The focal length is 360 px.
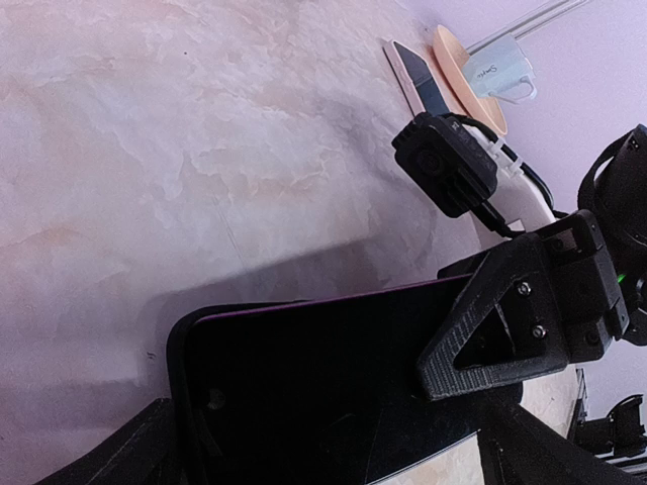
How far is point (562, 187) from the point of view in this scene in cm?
61.2

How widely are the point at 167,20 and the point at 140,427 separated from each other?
0.177m

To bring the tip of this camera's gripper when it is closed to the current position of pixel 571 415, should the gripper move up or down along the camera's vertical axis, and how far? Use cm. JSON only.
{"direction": "down", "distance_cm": 24.2}

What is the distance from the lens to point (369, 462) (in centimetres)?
10.6

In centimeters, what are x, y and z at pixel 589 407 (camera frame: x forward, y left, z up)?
(58.3, -59.2, -36.8)

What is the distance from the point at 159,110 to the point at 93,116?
2.9 centimetres

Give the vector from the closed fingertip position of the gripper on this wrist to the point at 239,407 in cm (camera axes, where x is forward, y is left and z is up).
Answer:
(0.3, 2.7, 0.1)

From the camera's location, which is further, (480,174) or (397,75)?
(397,75)

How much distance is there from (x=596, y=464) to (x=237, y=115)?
0.181 m

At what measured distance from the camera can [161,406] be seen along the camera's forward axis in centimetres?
8.6

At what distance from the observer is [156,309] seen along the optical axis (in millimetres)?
106

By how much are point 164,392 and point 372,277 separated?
0.121m

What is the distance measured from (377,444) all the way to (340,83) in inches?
8.68

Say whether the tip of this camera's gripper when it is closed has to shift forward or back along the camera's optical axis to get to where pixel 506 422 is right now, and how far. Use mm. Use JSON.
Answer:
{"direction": "back", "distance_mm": 17}

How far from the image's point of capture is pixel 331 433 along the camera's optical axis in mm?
105

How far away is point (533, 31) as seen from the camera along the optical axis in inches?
23.46

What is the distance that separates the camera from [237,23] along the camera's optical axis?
0.180 metres

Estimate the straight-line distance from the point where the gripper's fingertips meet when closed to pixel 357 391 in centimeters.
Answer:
2.2

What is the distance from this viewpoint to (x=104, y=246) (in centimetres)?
10.0

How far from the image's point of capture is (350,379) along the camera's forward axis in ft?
0.375

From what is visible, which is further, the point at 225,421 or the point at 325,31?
the point at 325,31

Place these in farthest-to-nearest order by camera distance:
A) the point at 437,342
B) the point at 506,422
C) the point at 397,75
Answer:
the point at 397,75 > the point at 437,342 > the point at 506,422

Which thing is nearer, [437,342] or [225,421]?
[225,421]

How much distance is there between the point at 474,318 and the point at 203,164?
0.411 feet

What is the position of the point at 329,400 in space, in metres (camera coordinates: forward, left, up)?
(0.109, -0.001, -0.052)

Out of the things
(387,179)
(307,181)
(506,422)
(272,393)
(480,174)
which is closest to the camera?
(506,422)

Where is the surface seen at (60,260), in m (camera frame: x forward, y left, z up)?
(0.088, 0.081, -0.005)
